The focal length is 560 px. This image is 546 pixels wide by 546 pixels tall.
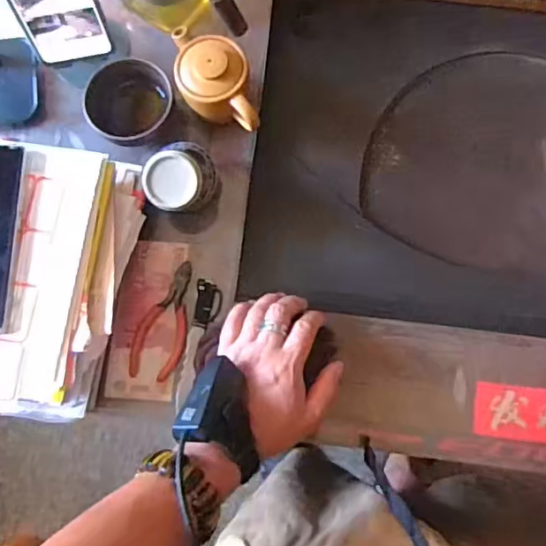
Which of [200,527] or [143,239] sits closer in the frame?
[200,527]

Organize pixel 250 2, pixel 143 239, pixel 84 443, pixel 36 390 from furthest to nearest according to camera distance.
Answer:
1. pixel 84 443
2. pixel 250 2
3. pixel 143 239
4. pixel 36 390

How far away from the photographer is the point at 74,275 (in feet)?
1.630

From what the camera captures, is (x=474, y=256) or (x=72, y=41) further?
(x=474, y=256)

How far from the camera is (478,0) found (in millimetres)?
621

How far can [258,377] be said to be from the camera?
0.495 metres

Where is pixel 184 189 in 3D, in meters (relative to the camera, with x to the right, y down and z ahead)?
(-0.081, -0.078, 0.511)

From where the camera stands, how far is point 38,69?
58.9cm

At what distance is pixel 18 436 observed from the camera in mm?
1238

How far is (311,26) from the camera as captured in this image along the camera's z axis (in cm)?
62.9

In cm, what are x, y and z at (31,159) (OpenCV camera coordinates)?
(-21.8, -10.4, 49.8)

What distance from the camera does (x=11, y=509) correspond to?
50.40 inches

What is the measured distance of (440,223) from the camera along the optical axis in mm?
631

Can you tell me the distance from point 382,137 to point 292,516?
410 millimetres

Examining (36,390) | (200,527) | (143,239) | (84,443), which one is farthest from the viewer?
(84,443)

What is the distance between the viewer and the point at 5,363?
48.7 centimetres

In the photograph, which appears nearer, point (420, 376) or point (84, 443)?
point (420, 376)

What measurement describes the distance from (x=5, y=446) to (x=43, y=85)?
901mm

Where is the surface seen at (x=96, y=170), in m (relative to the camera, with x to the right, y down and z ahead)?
(-0.160, -0.094, 0.503)

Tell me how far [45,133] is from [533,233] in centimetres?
54.6

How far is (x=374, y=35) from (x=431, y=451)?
0.446 metres

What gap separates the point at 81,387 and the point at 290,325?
0.190 meters

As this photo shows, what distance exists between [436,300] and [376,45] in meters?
0.301
